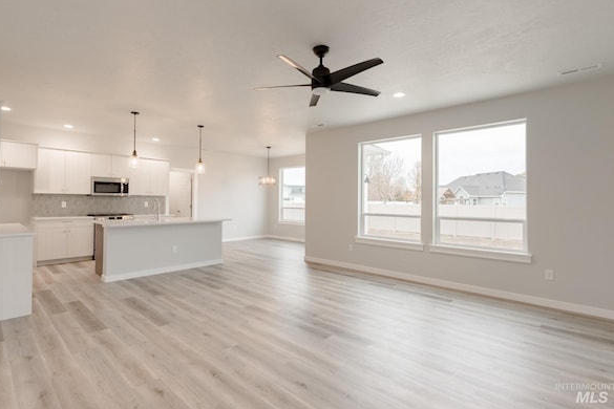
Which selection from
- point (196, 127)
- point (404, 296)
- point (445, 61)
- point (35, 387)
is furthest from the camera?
point (196, 127)

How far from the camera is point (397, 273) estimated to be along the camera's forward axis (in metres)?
5.42

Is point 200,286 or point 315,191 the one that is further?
point 315,191

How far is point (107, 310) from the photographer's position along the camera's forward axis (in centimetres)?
359

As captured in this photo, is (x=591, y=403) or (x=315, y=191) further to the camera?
(x=315, y=191)

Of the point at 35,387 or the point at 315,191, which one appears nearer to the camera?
the point at 35,387

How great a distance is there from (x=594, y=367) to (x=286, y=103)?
424cm

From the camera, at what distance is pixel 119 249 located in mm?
4971

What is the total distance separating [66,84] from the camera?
12.4 ft

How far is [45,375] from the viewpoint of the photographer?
88.9 inches

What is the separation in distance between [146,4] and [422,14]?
208 cm

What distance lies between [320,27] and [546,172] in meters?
3.41

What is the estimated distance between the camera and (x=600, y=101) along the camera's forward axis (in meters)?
3.71

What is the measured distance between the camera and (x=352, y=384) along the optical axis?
7.47 ft

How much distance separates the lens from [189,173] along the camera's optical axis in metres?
8.74

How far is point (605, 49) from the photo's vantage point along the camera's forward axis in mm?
3012

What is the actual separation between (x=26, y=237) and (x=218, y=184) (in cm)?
582

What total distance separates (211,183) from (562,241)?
7.78m

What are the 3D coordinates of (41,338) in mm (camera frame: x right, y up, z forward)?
(-2452, -1234, 2866)

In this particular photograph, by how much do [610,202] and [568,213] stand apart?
0.38 metres

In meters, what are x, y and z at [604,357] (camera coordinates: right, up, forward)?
(2.48, -1.28, 2.77)

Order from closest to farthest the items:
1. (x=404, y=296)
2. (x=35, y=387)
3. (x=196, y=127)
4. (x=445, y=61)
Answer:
(x=35, y=387) → (x=445, y=61) → (x=404, y=296) → (x=196, y=127)

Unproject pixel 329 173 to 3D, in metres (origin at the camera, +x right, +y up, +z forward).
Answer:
(0.43, 0.62, 6.37)
